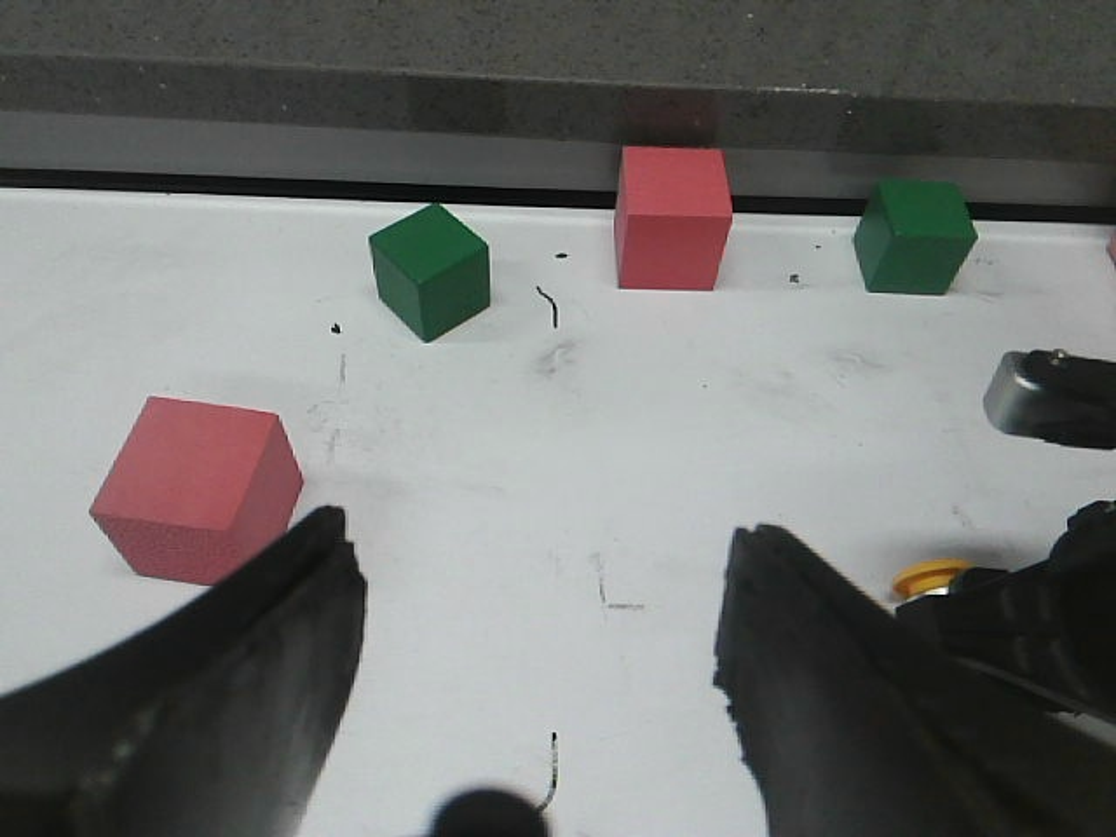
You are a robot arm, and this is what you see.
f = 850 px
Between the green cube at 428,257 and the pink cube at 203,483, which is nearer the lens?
It looks like the pink cube is nearer.
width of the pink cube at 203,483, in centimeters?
8.2 cm
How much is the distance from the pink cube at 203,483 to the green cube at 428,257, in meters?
Roughly 0.167 m in a straight line.
